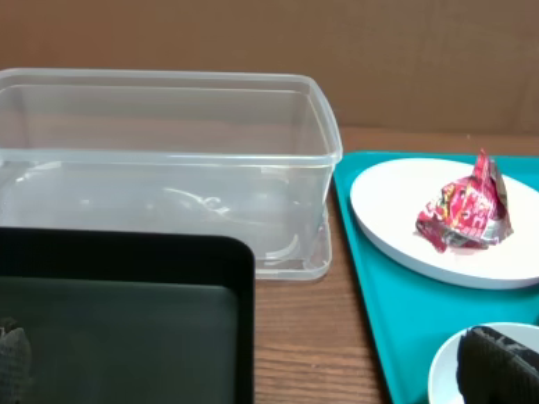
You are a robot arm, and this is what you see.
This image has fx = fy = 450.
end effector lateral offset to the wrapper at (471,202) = 18.3 cm to the right
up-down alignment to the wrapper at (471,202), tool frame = 10.0 cm down
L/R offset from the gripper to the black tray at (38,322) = 13.8 cm to the left
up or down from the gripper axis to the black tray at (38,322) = down
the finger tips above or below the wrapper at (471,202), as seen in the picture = below
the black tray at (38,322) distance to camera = 30.1 cm
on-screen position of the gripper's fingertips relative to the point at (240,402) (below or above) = above
